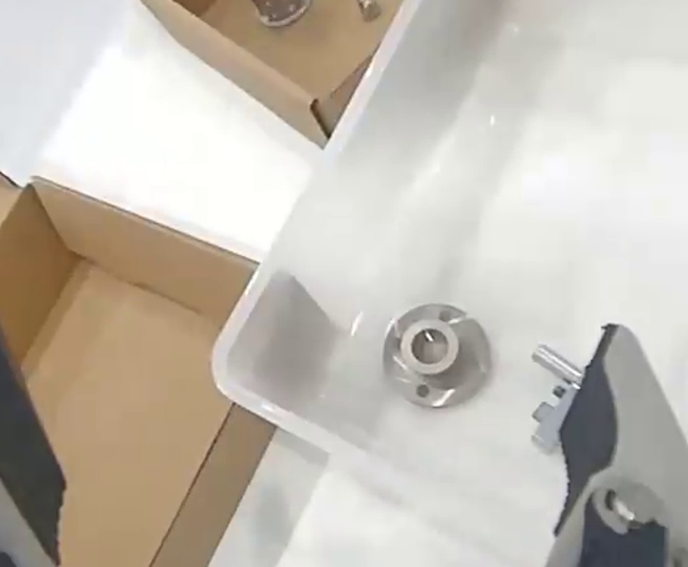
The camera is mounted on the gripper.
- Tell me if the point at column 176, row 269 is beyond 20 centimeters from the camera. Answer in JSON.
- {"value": true}
